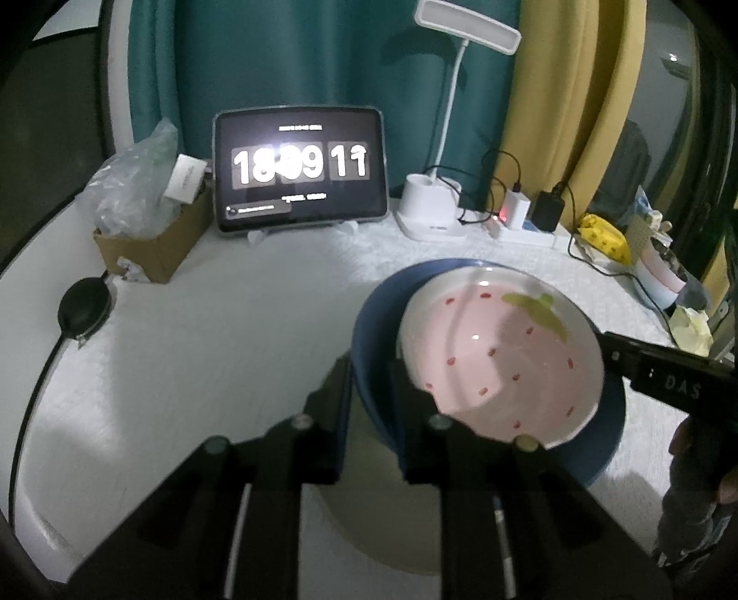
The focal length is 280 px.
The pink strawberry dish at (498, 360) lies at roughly 17.4 cm from the camera.
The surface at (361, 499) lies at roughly 15.1 cm from the camera.
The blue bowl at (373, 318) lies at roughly 14.5 cm from the camera.
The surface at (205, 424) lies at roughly 17.6 cm from the camera.
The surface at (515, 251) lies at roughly 41.1 cm from the camera.
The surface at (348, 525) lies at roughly 13.8 cm from the camera.
